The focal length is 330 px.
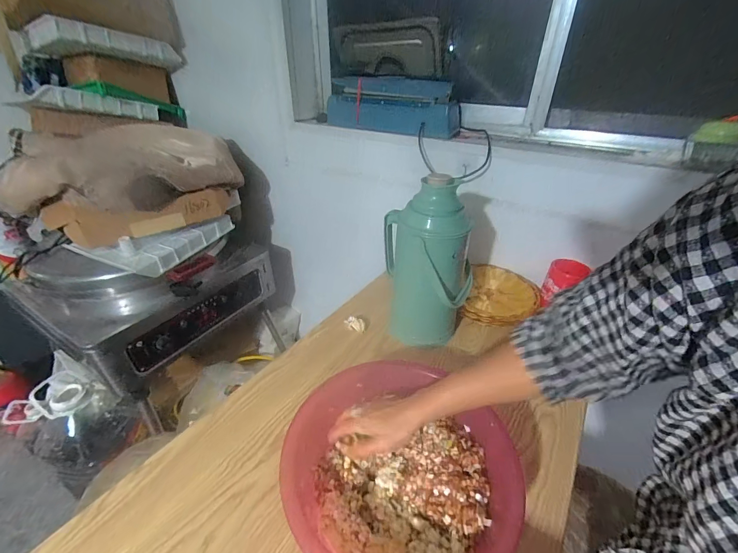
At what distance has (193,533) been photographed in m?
0.48

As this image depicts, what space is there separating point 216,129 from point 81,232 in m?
0.83

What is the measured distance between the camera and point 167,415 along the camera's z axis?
143.3 centimetres

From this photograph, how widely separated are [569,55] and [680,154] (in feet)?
1.07

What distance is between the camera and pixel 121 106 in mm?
1238

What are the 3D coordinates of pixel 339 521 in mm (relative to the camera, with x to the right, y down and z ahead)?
(-39, 330, 445)

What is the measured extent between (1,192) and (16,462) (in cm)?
110.6

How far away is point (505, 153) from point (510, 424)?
0.64 metres

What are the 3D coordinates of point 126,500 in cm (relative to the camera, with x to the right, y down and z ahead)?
(-37.1, 34.3, 50.6)

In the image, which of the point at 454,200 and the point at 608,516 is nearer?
the point at 454,200

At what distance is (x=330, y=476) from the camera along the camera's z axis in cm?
48.7

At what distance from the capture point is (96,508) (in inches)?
19.93

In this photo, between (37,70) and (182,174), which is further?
(37,70)

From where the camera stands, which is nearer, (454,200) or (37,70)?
(454,200)

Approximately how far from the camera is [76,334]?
105.8 cm

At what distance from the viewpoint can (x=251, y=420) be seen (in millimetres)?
634

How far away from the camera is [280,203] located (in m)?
1.50

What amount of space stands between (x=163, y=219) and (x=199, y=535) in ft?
2.95

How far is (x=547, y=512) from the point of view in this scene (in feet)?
1.66

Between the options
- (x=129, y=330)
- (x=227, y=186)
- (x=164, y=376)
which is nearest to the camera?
(x=129, y=330)

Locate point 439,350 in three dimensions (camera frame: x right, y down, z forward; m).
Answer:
(0.165, 0.173, 0.773)

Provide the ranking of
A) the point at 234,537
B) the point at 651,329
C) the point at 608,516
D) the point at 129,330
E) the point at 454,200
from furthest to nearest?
the point at 129,330 → the point at 608,516 → the point at 454,200 → the point at 234,537 → the point at 651,329

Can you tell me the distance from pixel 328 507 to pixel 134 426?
1.07 metres
